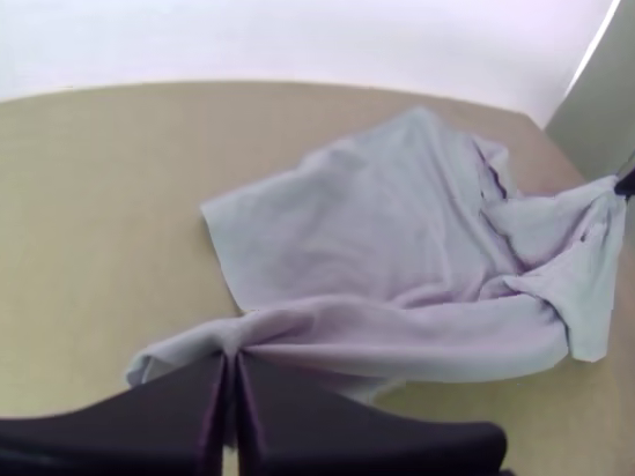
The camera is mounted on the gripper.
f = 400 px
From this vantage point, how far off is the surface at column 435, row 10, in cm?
The surface at column 435, row 10 sits about 56.4 cm away.
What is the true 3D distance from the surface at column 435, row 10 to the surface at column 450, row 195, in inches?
About 14.6 in apart.
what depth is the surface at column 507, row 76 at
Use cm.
It's about 76.6 cm away.
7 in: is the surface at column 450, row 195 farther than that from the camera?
yes
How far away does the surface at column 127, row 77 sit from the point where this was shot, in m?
About 0.436 m.
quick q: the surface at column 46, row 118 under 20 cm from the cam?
no
